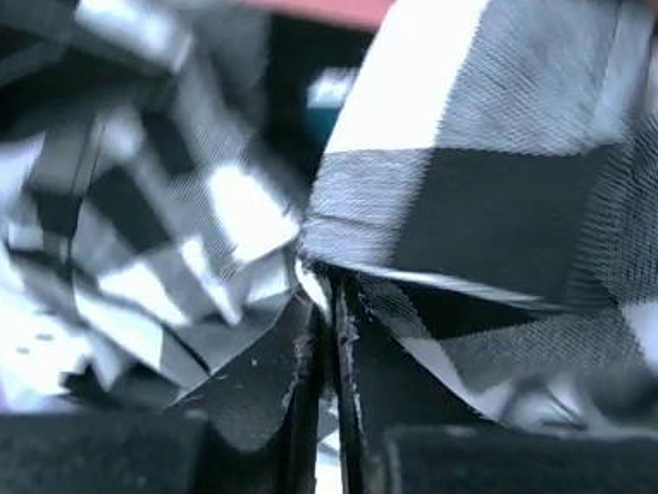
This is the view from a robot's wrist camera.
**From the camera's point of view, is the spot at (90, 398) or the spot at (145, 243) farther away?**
The spot at (90, 398).

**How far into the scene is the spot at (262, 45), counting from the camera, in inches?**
7.4 inches.

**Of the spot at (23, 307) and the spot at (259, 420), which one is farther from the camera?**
The spot at (23, 307).

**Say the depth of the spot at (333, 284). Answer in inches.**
5.2 inches.

